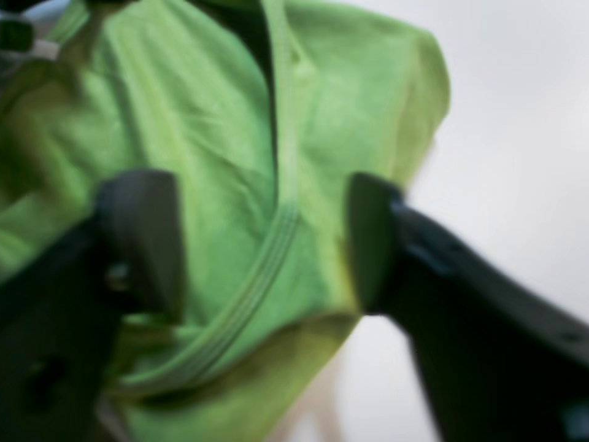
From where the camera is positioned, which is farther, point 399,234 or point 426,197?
point 426,197

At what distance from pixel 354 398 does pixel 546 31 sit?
259 mm

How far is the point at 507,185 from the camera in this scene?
209mm

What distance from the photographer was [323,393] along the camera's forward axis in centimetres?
17.1

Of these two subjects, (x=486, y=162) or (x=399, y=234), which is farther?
(x=486, y=162)

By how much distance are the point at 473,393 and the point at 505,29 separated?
0.244 meters

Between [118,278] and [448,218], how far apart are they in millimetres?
178

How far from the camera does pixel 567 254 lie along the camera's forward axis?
0.211 meters

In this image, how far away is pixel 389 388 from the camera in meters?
0.179

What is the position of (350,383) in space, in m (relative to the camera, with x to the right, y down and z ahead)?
(0.028, 0.083, 0.175)

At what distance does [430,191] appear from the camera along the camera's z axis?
7.83 inches

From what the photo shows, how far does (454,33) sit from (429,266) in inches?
8.06

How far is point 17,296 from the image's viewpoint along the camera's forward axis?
0.057 metres

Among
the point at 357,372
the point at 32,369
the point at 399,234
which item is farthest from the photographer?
the point at 357,372

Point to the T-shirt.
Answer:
(211, 140)

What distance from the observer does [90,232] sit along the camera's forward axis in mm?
75

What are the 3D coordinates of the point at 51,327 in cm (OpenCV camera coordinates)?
(-4.7, 2.1, 6.0)

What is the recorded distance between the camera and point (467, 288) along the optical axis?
0.065 m
